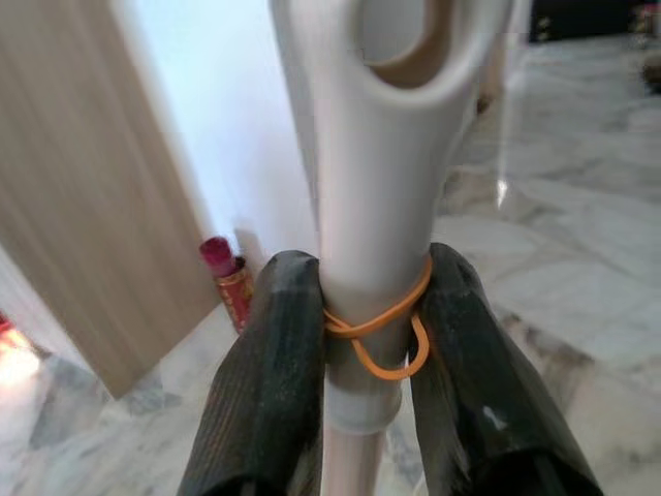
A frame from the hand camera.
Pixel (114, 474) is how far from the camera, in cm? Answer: Approx. 93.4 centimeters.
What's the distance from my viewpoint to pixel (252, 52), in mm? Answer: Approx. 833 millimeters.
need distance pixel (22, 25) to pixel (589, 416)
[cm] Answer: Approx. 137.8 centimeters.
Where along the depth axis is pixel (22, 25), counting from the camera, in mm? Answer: Approx. 814 millimeters.
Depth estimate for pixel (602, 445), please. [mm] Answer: Approx. 837 millimeters.
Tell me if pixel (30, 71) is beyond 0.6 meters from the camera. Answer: Yes.
